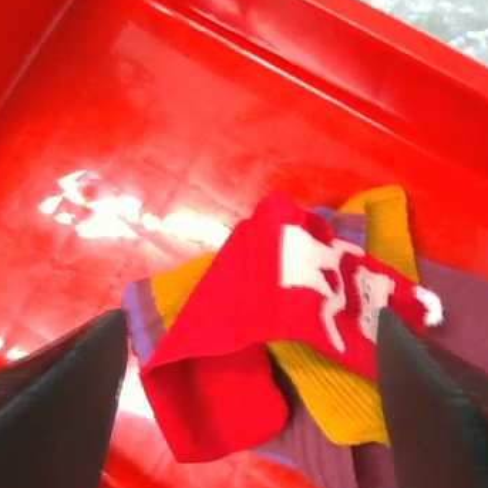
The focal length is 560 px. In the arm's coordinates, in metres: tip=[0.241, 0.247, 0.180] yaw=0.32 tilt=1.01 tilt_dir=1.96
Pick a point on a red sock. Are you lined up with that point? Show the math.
Red sock: at (272, 303)
Where the gripper would land if lowered vertically: (273, 327)
Offset right in the picture ≈ -0.001 m
Offset up in the picture ≈ 0.010 m
Picture right, in the arm's axes = (cos(yaw), sin(yaw)) = (cos(0.32), sin(0.32)) = (0.949, 0.315)
Picture up, in the arm's axes = (-sin(yaw), cos(yaw)) = (-0.315, 0.949)
Move = offset right × picture right + offset up × picture up = -0.001 × (0.949, 0.315) + 0.010 × (-0.315, 0.949) = (-0.004, 0.009) m
New position = tip + move = (0.241, 0.247) + (-0.004, 0.009) = (0.237, 0.256) m
Distance to move = √((-0.004)² + 0.009²) = 0.010 m
Lined up (within 0.02 m)? 0.010 < 0.02, so yes
